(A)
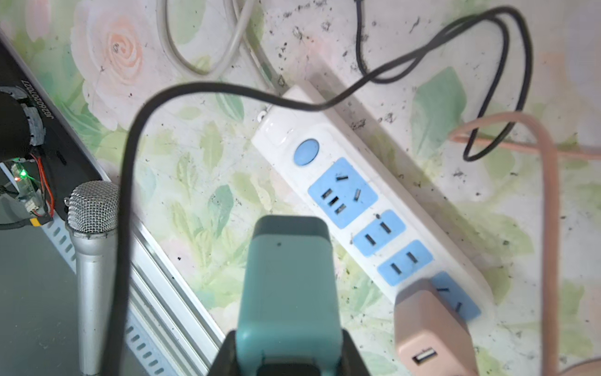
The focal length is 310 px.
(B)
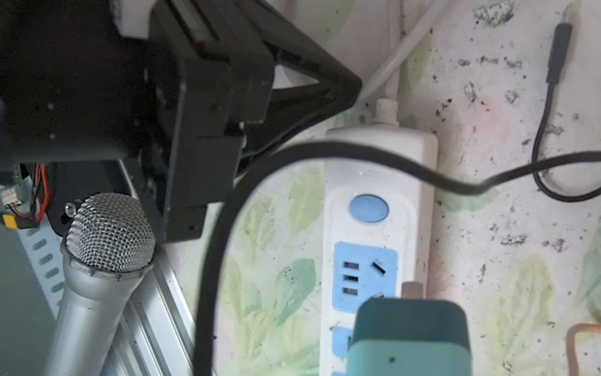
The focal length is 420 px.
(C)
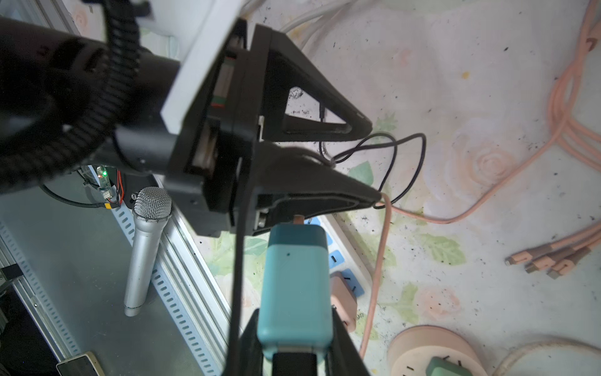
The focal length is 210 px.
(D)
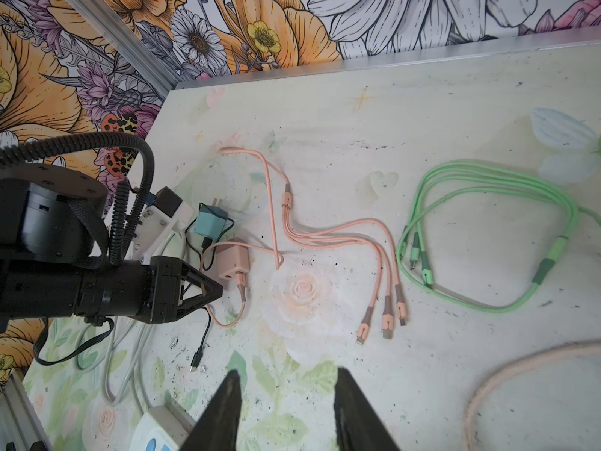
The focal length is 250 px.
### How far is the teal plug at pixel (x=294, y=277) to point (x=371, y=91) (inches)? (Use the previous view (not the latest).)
approx 8.5 inches

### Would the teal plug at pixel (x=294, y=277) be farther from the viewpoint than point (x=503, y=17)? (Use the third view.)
no

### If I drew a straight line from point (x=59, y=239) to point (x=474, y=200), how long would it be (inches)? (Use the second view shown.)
They're about 12.0 inches apart.

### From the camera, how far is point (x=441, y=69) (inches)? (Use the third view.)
Estimated at 8.1 inches.

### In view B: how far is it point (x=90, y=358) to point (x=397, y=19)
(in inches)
Around 11.3 inches.

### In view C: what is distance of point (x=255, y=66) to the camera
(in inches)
3.9 inches from the camera.

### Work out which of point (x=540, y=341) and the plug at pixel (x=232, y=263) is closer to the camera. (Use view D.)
Point (x=540, y=341) is in front.

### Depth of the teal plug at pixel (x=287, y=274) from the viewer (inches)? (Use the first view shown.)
Roughly 3.5 inches.

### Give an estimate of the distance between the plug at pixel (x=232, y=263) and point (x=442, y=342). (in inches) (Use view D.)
roughly 10.2 inches

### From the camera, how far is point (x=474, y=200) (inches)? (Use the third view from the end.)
The depth is 7.9 inches.

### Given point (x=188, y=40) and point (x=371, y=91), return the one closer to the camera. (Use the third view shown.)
Point (x=188, y=40) is the nearer one.

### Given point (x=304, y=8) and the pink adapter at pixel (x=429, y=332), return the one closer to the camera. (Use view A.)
The pink adapter at pixel (x=429, y=332) is nearer.

